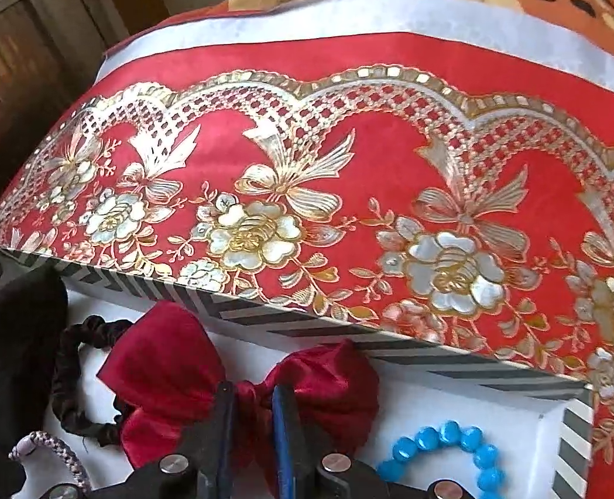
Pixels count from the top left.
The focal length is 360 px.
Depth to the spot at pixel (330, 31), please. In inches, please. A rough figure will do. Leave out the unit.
10
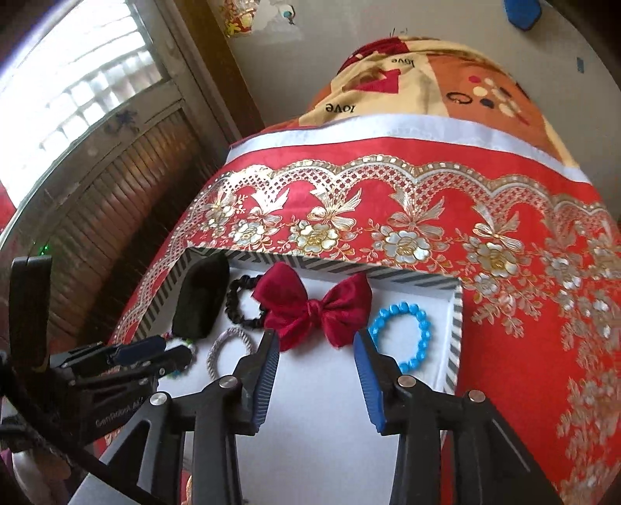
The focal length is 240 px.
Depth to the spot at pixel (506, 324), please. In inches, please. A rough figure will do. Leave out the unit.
7
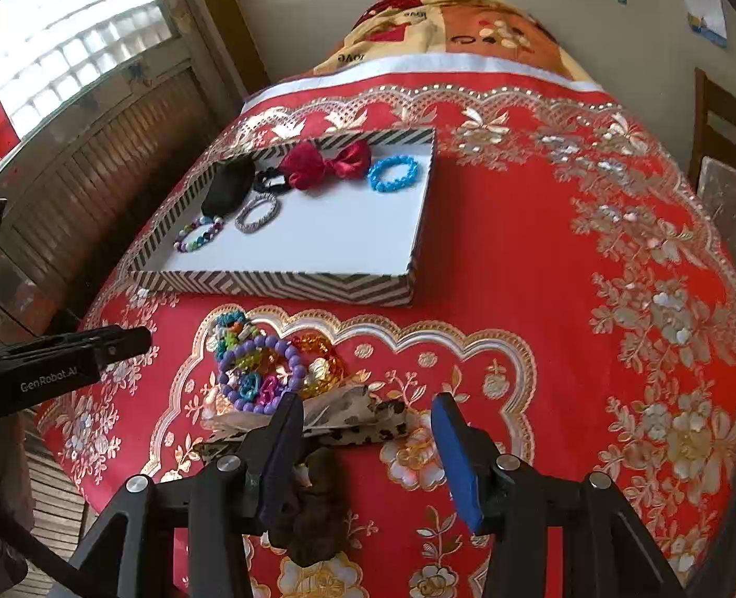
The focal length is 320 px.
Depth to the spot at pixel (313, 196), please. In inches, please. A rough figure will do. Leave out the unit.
14
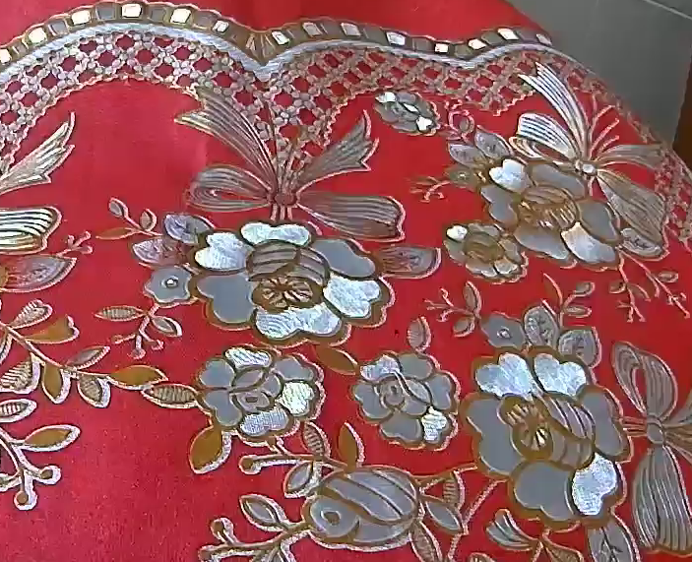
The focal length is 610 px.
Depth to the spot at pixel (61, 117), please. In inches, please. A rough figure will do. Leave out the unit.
8
